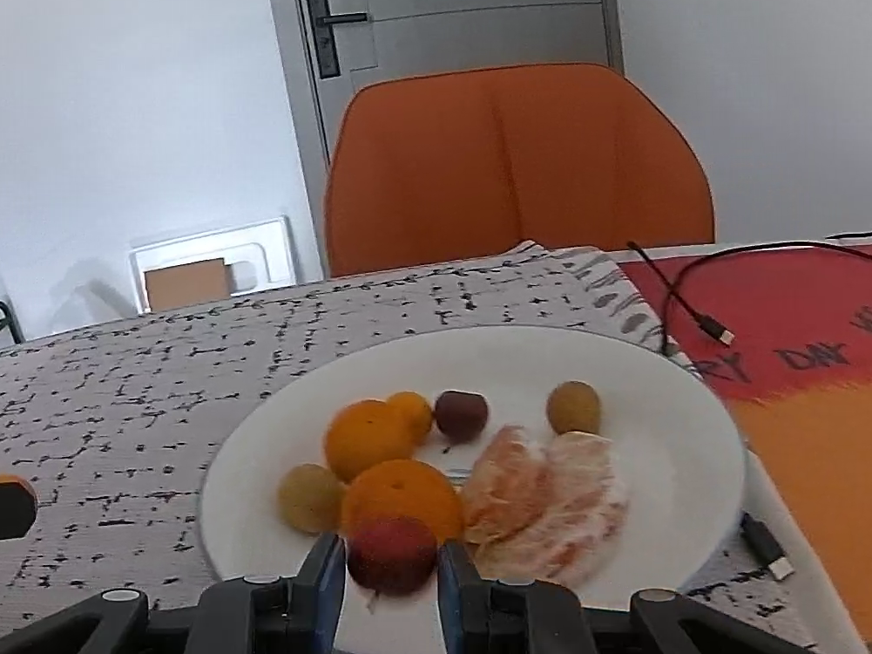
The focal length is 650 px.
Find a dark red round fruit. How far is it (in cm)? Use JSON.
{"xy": [392, 557], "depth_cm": 12.6}
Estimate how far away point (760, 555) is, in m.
0.21
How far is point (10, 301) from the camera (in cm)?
181.6
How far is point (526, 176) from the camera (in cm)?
78.4
